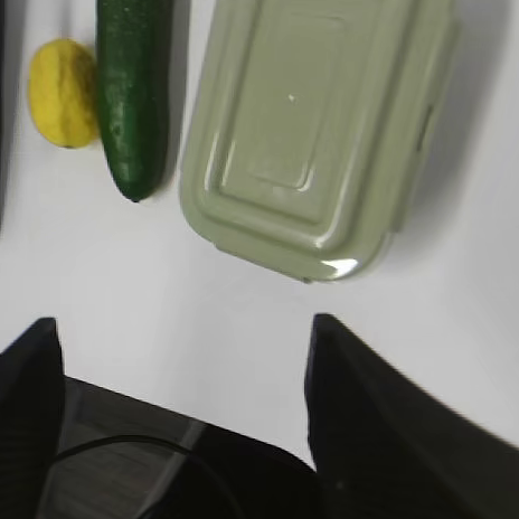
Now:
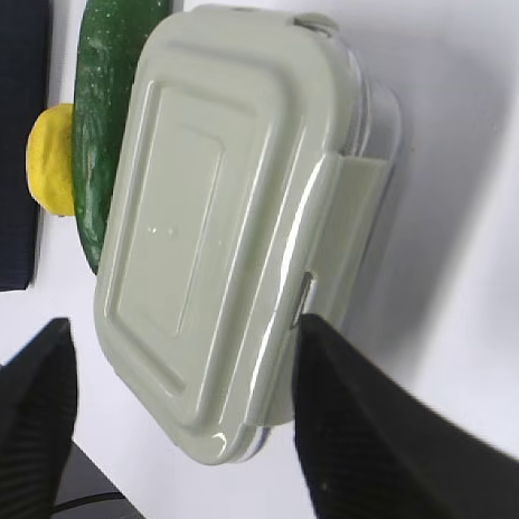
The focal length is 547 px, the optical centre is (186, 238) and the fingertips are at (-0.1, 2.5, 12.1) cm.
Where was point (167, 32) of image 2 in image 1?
out of view
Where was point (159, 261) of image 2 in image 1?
[281, 125]
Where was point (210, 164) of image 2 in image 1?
[331, 40]
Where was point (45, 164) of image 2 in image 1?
[61, 92]
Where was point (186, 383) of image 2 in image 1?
[320, 217]
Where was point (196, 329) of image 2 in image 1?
[327, 173]
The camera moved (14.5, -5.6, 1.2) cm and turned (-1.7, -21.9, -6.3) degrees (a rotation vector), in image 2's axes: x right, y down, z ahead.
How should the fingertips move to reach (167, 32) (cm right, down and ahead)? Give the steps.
In image 1: out of view, so can't triangulate
Depth ≈ 19.3 cm
Right of the camera = (x - centre x) * depth / focal length = (167 - 186) * 19.3 / 547 = -0.7 cm
Down from the camera = (y - centre y) * depth / focal length = (32 - 238) * 19.3 / 547 = -7.3 cm
From the fingertips = (right, down, depth) - fingertips = (-0.7, -7.3, 19.3) - (-0.1, 2.5, 12.1) = (-0.6, -9.8, 7.2) cm
Between the fingers? no
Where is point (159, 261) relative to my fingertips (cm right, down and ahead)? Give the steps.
In image 1: (281, 125)
Lens distortion: small
Corrected for the turn = (281, 125) rotated by (1.7, 21.9, 6.3) degrees = (542, 114)
Shift in x = 542 - 159 = 383 px
Pixels from centre = 542 - 186 = 356 px
Depth = (focal length * move right - pixels from centre * move ahead) / shift = (547 * 14.5 - 356 * 1.2) / 383 = (7931.5 - 427.2) / 383 = 7504.3 / 383 = 19.6 cm
Right of the camera = (x - centre x) * depth / focal length = (159 - 186) * 19.6 / 547 = -1.0 cm
Down from the camera = (y - centre y) * depth / focal length = (261 - 238) * 19.6 / 547 = 0.8 cm
From the fingertips = (right, down, depth) - fingertips = (-1.0, 0.8, 19.6) - (-0.1, 2.5, 12.1) = (-0.9, -1.7, 7.5) cm
Between the fingers? no
